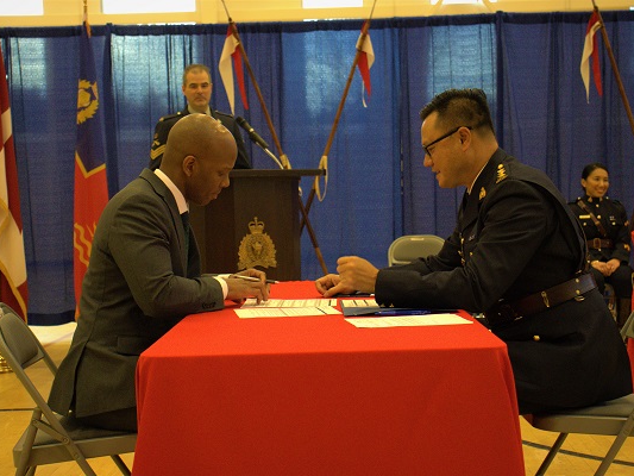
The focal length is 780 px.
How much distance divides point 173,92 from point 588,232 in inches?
137

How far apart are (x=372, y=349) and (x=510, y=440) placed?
11.5 inches

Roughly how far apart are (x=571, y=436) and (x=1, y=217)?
3.77 meters

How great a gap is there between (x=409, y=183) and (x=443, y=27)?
4.31 ft

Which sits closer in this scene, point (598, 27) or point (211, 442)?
point (211, 442)

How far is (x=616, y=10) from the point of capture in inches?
254

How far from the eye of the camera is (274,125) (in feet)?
21.4

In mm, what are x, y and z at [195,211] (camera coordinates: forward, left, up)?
(4258, 661, 146)

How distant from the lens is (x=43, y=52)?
643 cm

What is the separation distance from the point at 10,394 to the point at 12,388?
0.16m

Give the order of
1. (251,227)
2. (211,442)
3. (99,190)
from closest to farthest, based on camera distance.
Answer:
(211,442)
(251,227)
(99,190)

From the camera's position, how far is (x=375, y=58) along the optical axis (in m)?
6.51

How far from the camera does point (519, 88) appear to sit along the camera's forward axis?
6.49m

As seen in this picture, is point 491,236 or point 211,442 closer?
point 211,442

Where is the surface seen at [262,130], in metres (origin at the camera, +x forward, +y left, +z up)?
(6.49, 0.45, 0.89)

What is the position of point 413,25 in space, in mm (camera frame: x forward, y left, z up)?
(6457, -795, 1751)

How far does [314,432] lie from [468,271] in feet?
2.33

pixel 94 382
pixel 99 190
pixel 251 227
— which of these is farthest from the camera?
pixel 99 190

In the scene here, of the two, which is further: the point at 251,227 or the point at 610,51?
the point at 610,51

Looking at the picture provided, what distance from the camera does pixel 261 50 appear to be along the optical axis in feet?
21.2

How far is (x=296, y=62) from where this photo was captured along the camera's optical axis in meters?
6.51

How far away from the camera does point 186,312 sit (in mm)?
1931

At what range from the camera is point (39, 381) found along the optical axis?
4710 mm
